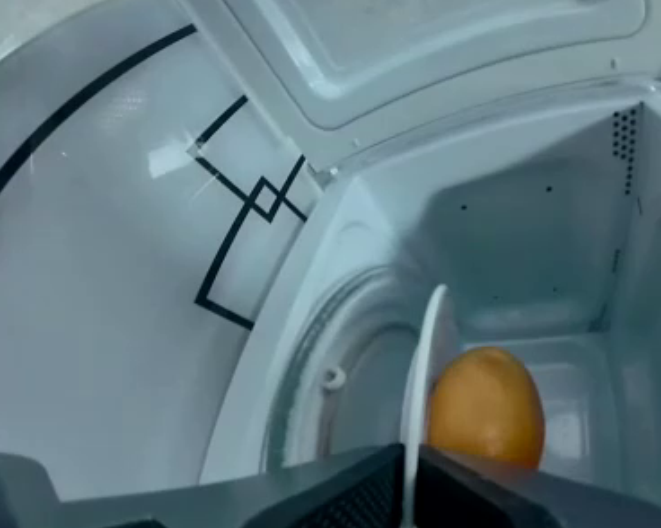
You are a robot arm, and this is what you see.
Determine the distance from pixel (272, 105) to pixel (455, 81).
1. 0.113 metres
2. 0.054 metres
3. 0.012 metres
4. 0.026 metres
1

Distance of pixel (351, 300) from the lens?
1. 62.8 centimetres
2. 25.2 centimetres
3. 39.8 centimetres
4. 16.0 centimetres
4

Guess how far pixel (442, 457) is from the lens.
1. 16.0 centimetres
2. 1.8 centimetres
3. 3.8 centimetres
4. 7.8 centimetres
4

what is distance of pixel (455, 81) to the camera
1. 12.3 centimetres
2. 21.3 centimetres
1

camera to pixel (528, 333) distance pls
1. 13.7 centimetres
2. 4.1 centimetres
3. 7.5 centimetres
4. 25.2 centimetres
4

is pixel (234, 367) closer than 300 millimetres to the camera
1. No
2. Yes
2

